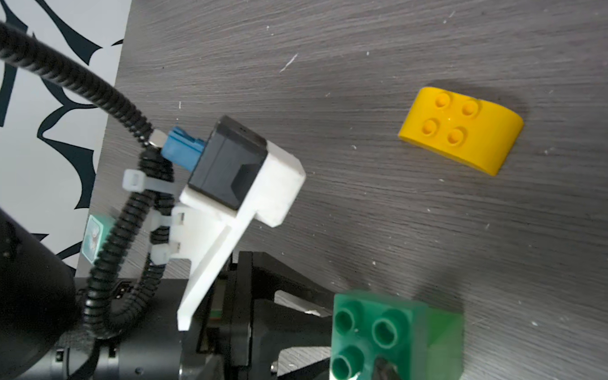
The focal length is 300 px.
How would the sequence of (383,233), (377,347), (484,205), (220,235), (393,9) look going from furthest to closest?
(393,9) > (383,233) > (484,205) > (220,235) > (377,347)

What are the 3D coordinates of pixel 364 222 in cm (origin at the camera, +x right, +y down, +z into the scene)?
(4.4, 2.2, 22.0)

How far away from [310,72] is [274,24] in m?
0.081

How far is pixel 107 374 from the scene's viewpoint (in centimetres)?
14.4

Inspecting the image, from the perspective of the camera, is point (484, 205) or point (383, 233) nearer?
point (484, 205)

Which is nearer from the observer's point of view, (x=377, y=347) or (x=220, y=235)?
(x=377, y=347)

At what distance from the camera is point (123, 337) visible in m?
0.147

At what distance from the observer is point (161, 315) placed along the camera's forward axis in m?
0.156

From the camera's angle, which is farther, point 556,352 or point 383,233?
point 383,233

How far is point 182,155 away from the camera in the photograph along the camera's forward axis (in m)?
0.129

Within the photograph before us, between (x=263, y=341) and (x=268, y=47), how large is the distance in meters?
0.268

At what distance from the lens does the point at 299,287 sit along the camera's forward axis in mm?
189

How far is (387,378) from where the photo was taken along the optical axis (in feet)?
0.264

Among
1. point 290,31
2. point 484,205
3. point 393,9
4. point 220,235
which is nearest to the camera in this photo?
point 220,235

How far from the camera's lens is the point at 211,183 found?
0.408 ft

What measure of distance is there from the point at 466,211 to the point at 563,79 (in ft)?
0.266

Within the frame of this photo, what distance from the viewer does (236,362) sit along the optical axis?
141mm

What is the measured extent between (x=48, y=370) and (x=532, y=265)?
9.48 inches

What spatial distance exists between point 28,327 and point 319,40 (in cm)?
26.4

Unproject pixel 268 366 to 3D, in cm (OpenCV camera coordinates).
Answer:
(-1.8, 8.1, 14.6)

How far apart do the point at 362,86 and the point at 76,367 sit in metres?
0.238

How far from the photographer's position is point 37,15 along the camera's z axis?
535 millimetres

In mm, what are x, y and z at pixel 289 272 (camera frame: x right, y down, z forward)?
(-9, 50, 194)
